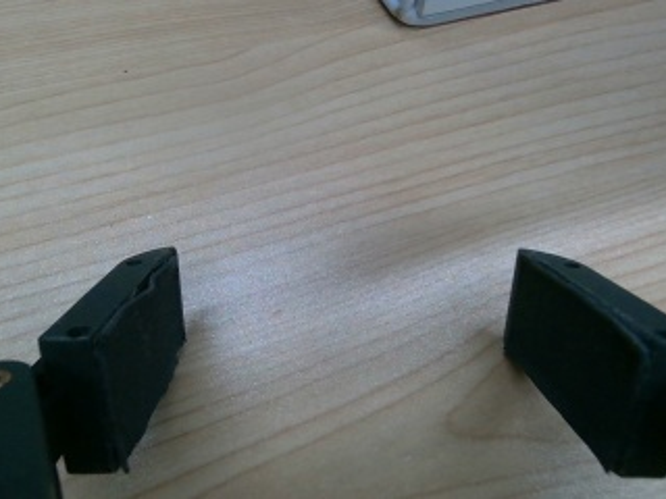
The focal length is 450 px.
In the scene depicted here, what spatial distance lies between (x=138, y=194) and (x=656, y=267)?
0.566 feet

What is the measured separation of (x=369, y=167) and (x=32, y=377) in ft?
0.408

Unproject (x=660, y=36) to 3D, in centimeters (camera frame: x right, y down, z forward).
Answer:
(14.4, -9.4, 20.9)

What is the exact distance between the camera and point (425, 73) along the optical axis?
184 mm

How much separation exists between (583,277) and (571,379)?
1.9 cm

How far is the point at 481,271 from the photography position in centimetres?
14.8

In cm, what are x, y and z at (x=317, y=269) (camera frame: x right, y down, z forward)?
(-0.5, 0.6, 14.2)

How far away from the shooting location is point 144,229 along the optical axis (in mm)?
140

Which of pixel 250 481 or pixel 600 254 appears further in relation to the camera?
pixel 600 254

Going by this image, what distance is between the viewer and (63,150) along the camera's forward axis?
15.0cm

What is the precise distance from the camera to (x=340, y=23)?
0.630 feet

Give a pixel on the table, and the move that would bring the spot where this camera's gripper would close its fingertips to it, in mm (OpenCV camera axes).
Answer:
(275, 125), offset (-22, -53, 50)

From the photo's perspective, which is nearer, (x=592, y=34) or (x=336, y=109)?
(x=336, y=109)

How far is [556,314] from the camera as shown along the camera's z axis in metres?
0.088

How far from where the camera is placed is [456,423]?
126 millimetres

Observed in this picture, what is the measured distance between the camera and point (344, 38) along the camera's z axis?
0.618 feet

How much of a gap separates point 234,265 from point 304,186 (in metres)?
0.037

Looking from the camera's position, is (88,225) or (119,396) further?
(88,225)
